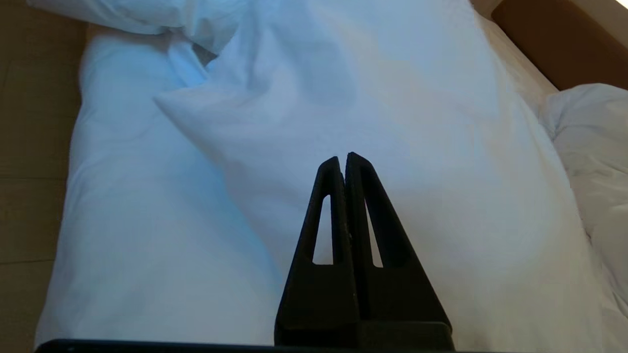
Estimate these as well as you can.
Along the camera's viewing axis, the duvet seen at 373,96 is 20.1 cm out.
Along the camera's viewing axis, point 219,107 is 22.4 cm out.
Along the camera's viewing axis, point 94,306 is 21.5 cm out.
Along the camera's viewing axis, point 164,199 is 25.9 cm out.
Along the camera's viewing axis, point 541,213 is 22.8 cm out.
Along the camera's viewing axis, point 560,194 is 25.5 cm out.
